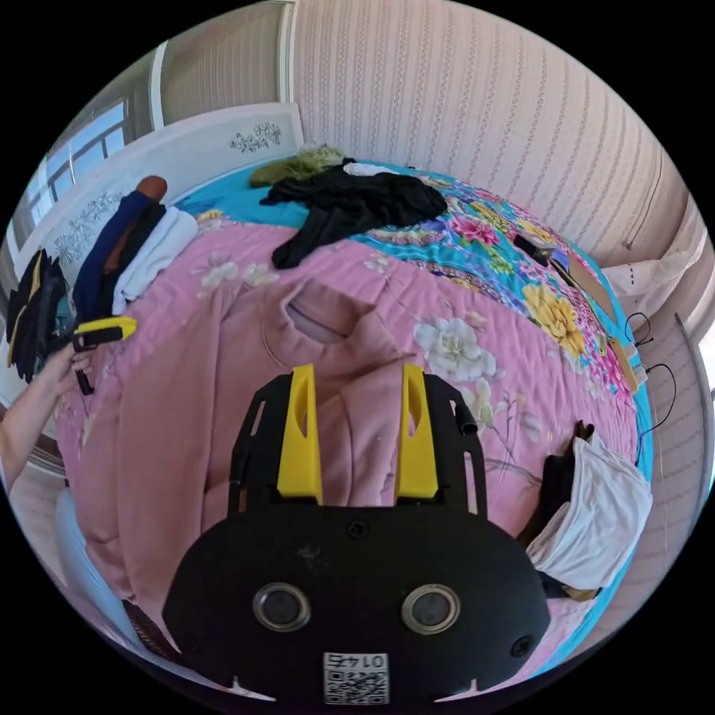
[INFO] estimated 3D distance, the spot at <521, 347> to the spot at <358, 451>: 28 centimeters
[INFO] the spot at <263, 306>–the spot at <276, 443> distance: 24 centimeters
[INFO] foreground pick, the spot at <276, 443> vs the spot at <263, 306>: the spot at <276, 443>
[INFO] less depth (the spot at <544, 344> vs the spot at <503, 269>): the spot at <544, 344>
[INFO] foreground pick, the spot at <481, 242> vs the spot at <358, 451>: the spot at <358, 451>
